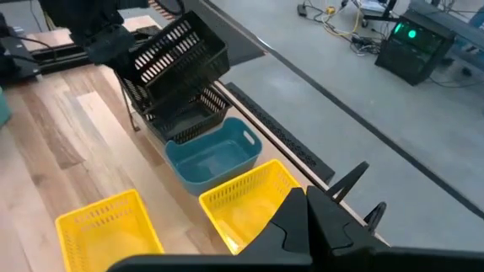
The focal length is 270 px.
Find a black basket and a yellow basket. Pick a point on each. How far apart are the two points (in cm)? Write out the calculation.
Black basket: at (180, 60), depth ≈ 44.3 cm
Yellow basket: at (105, 231), depth ≈ 44.9 cm
Offset across the image ≈ 30.9 cm
Depth offset = 44.9 − 44.3 = 0.6 cm
Total distance = √(offset across the image² + depth offset²) = √(30.9² + 0.6²) = 30.9 cm
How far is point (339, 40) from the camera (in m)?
2.942
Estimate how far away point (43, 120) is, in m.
0.560
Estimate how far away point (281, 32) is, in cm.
280.8
